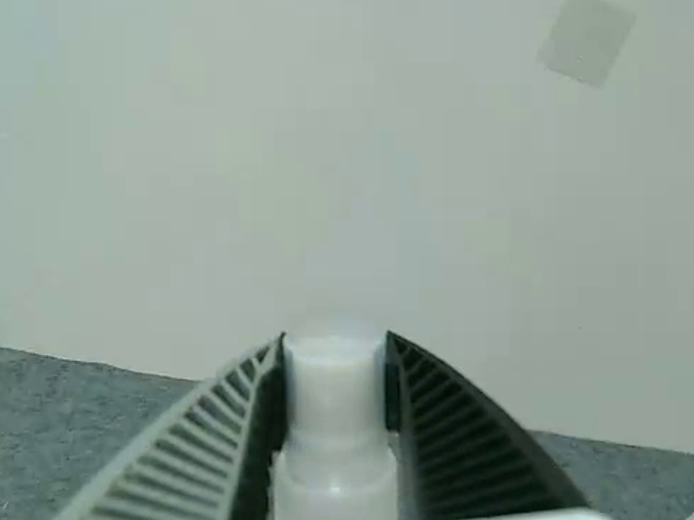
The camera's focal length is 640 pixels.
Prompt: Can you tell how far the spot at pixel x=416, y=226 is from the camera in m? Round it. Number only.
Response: 0.53

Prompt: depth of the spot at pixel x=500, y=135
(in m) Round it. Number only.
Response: 0.50

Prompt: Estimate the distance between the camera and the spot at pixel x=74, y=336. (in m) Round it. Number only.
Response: 0.56

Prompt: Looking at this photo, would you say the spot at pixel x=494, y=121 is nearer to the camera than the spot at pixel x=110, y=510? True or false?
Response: False.

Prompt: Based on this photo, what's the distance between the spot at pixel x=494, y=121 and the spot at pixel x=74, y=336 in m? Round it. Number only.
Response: 0.40

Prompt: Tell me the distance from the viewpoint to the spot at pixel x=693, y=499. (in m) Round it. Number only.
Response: 0.56

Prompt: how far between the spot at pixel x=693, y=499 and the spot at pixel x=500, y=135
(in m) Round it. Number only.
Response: 0.36

